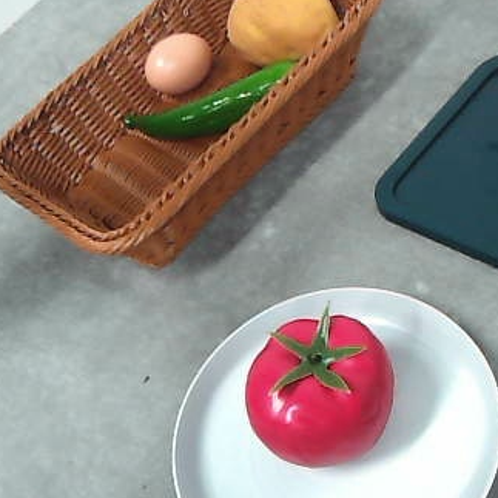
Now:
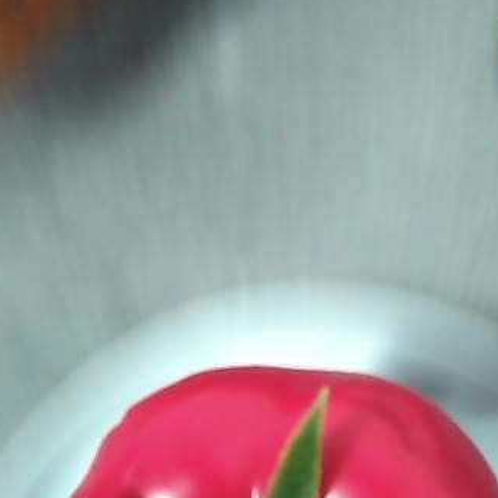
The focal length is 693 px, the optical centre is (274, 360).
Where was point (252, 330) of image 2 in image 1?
[292, 319]
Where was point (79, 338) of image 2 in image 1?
[218, 348]
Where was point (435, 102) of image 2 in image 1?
[355, 234]
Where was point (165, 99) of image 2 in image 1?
[245, 254]
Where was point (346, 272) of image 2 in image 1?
[328, 299]
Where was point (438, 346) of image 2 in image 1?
[365, 307]
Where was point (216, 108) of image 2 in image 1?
[267, 253]
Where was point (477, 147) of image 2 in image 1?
[374, 246]
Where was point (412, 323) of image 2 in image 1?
[354, 302]
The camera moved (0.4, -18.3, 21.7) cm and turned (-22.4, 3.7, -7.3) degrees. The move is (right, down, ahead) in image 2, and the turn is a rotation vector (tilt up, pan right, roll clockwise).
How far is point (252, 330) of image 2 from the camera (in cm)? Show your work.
Match in image 1: (292, 319)
Lens distortion: small
With the camera's turn undone = (292, 319) rotated by (22.4, -3.7, 7.3) degrees = (271, 26)
Disparity in y = 26 − 330 = -304 px
Pixels from centre = 26 − 360 = -334 px
Depth = (focal length × move down − pixels from centre × move ahead) ÷ disparity = (693 × (-18.3) − (-334) × 21.7) ÷ (-304) = (-12681.9 − (-7247.8)) ÷ (-304) = -5434.1 ÷ (-304) = 17.9 cm
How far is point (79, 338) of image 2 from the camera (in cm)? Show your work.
Match in image 1: (218, 348)
Lens distortion: small
With the camera's turn undone = (218, 348) rotated by (22.4, -3.7, 7.3) degrees = (186, 48)
Disparity in y = 48 − 338 = -290 px
Pixels from centre = 48 − 360 = -312 px
Depth = (focal length × move down − pixels from centre × move ahead) ÷ disparity = (693 × (-18.3) − (-312) × 21.7) ÷ (-290) = (-12681.9 − (-6770.4)) ÷ (-290) = -5911.5 ÷ (-290) = 20.4 cm
